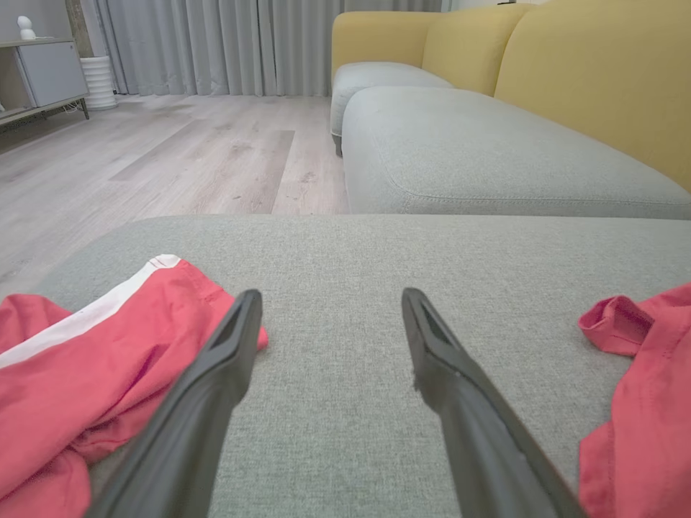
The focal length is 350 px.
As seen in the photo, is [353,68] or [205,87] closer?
[353,68]

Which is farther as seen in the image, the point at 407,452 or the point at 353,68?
the point at 353,68

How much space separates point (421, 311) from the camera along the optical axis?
93 millimetres

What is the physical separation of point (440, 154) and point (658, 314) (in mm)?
493

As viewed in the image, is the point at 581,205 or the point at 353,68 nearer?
the point at 581,205

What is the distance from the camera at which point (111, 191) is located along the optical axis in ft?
4.427

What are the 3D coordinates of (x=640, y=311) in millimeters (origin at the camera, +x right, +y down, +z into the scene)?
(176, 31, 210)

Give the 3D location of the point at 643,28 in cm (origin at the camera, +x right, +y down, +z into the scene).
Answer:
(66.4, -51.5, 78.4)

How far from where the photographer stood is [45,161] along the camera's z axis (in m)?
1.642

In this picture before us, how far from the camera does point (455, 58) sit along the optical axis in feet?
6.169

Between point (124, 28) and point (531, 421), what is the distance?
412.3cm

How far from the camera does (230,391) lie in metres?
0.078

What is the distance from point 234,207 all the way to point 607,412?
1.241 metres

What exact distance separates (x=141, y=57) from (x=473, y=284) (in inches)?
156.66

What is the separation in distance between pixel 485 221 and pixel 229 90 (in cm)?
360.6

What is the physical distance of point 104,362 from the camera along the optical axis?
0.181m

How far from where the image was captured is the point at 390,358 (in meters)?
0.208

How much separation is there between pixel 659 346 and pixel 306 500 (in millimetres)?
217

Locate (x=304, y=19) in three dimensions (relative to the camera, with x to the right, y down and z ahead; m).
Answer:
(-0.359, -2.117, 3.123)

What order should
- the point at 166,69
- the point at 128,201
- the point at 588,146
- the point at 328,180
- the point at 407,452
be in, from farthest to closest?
the point at 166,69
the point at 328,180
the point at 128,201
the point at 588,146
the point at 407,452

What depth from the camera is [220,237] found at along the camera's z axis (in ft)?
1.132

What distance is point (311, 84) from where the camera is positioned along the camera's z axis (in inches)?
133.75

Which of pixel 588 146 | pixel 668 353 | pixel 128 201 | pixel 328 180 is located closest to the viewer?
pixel 668 353
